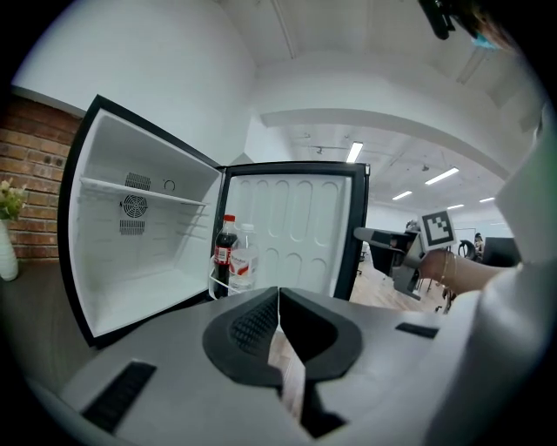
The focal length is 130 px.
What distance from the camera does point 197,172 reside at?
1.273ft

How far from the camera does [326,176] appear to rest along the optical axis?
0.285m

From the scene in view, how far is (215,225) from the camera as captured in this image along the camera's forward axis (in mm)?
400

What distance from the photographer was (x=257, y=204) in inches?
13.68

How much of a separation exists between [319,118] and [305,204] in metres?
1.306

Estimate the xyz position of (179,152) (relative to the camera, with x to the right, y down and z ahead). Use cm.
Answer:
(-25.2, -17.8, 26.5)

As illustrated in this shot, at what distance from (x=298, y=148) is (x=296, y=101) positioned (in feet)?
7.253

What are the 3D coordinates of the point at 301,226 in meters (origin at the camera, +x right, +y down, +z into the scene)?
(0.053, 0.010, 0.299)

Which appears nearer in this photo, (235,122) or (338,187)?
(338,187)

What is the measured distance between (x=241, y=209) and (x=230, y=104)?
1328 mm

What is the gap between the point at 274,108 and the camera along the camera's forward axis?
3.509 feet

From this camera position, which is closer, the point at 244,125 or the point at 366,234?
the point at 366,234

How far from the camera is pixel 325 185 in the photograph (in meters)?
0.286

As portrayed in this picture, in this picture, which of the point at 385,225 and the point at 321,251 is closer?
the point at 321,251

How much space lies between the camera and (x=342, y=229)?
0.263 meters

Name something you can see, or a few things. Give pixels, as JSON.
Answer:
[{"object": "thin bracelet", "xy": [446, 262]}]

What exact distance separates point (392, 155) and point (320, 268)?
4055 mm

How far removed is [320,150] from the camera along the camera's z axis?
2908 millimetres
